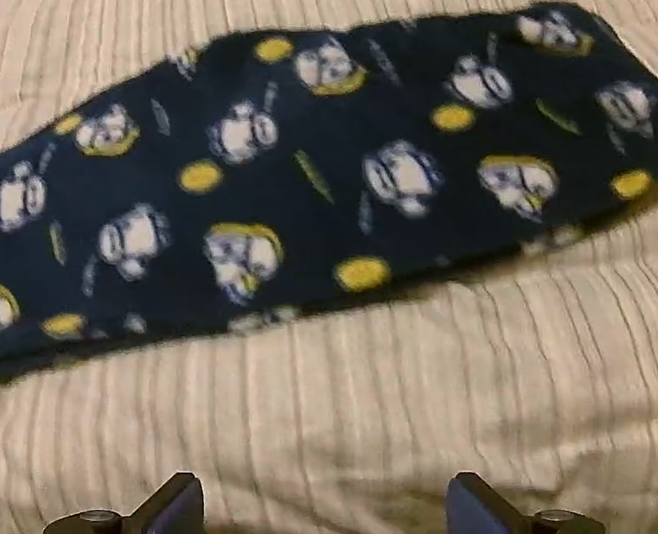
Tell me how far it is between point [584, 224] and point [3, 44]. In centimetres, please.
~65.7 cm
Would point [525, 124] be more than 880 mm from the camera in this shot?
no
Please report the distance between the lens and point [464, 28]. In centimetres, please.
~49.4 cm
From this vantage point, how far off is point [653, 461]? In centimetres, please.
~35.0 cm
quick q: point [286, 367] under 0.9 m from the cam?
yes
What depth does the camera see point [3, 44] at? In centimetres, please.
~66.9 cm
